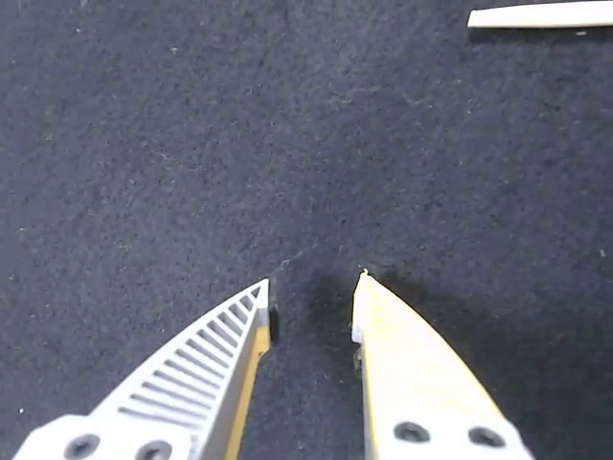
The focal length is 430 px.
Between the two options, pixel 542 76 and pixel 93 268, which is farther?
pixel 93 268

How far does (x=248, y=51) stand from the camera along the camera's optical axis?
0.139 m

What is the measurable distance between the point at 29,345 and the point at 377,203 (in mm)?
133

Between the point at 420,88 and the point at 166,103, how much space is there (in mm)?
82

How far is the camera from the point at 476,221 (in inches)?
4.79

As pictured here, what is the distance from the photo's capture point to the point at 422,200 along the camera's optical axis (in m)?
0.125

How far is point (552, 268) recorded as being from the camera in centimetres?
11.7

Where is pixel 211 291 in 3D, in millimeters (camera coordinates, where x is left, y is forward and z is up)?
(27, 140, -22)

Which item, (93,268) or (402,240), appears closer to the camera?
(402,240)

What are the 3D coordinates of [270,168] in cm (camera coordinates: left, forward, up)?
(0.8, 13.6, 1.8)

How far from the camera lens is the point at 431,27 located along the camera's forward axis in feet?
0.412

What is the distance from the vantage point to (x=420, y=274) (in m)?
0.125

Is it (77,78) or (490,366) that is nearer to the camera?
(490,366)

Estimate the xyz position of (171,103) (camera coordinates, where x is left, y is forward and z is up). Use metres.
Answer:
(0.041, 0.145, 0.040)

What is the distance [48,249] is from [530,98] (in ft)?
0.531

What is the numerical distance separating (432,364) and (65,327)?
126 mm

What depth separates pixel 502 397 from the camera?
0.391 feet

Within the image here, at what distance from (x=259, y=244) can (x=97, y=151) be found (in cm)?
6.7

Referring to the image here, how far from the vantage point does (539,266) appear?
11.8cm

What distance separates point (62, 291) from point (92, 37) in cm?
9.0

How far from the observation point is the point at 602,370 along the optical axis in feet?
0.372
